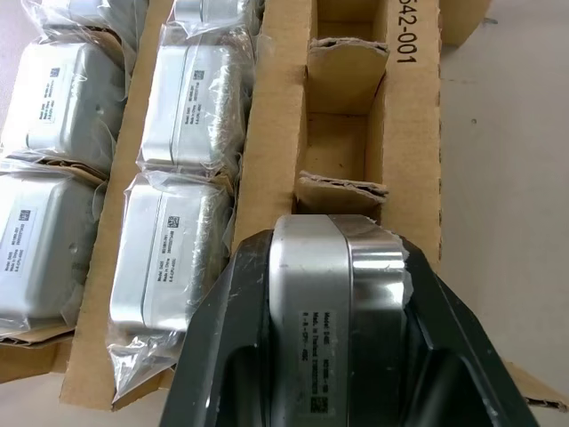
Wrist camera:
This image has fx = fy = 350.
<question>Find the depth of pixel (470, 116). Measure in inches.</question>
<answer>5.5 inches.</answer>
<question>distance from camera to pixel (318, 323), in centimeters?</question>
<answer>6.0 centimeters.</answer>
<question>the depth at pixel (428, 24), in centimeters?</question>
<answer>11.4 centimeters.</answer>
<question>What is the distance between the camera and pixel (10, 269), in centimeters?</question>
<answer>9.4 centimeters.</answer>
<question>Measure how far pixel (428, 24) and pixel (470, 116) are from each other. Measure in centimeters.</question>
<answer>4.4 centimeters.</answer>
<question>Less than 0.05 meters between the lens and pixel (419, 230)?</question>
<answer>Nope.</answer>
